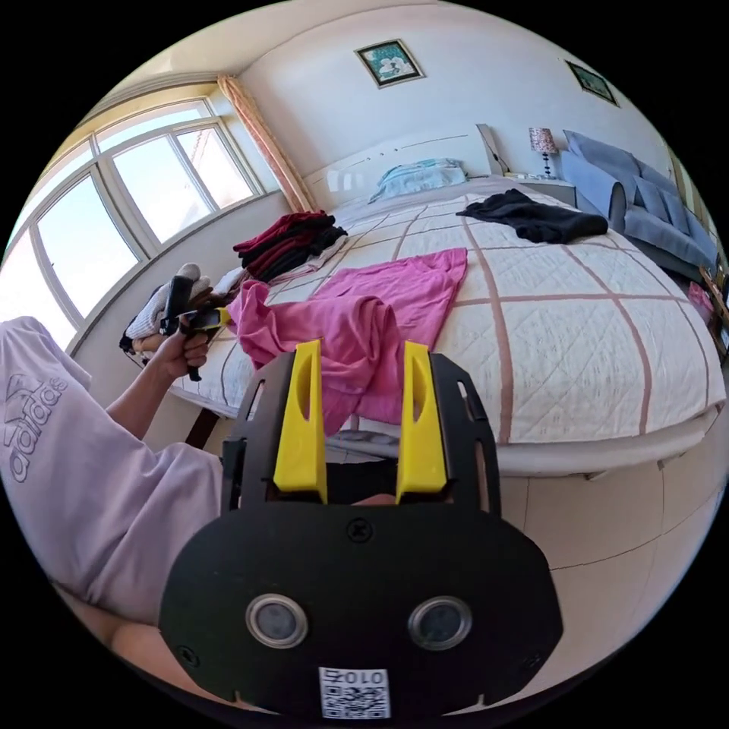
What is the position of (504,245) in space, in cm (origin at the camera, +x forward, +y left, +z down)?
(34.6, -29.5, -26.5)

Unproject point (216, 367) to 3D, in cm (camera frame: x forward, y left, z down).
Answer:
(48.9, 39.9, -1.0)

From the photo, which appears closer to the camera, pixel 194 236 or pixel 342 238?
pixel 342 238

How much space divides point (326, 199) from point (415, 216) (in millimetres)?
1939

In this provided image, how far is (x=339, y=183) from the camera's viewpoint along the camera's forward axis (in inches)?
69.80

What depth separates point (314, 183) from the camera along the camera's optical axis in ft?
5.972

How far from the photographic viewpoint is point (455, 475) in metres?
0.060

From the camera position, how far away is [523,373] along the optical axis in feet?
0.627

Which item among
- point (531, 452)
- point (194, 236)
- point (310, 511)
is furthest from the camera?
point (194, 236)

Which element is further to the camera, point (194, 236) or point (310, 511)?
point (194, 236)

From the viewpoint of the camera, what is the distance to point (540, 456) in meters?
0.197

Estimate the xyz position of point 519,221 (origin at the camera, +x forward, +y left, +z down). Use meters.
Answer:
(0.356, -0.375, -0.363)

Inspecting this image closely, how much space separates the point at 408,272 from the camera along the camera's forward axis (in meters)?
0.371

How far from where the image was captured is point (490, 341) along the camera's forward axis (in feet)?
0.733

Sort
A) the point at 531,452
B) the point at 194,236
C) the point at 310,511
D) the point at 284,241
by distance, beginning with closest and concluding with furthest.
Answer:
the point at 310,511 < the point at 531,452 < the point at 284,241 < the point at 194,236

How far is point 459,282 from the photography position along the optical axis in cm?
30.4

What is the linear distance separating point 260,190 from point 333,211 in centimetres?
91.7

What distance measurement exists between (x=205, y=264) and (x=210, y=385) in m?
1.308

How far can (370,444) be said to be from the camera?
320 mm

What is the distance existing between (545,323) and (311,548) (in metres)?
0.296

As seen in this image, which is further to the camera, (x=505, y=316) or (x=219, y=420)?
(x=219, y=420)

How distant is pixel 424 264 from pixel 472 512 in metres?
0.399

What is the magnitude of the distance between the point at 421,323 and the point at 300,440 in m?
0.241
